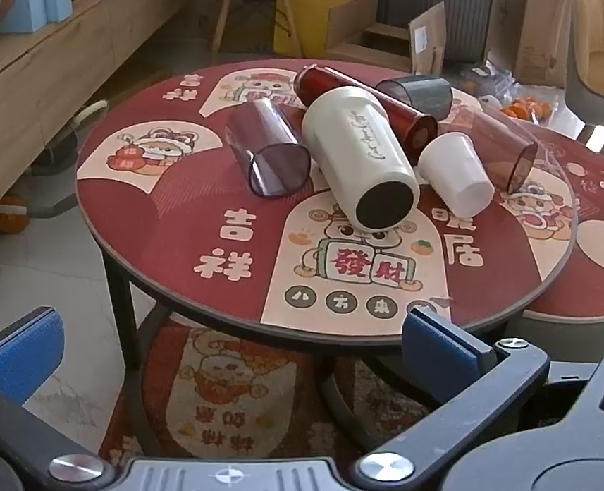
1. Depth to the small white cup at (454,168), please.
Approximately 0.481 m.
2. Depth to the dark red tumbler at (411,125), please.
Approximately 0.532 m.
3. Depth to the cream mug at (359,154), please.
Approximately 0.445 m.
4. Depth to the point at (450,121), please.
Approximately 0.669 m.
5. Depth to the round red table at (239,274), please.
Approximately 0.419 m.
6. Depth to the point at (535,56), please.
Approximately 1.901 m.
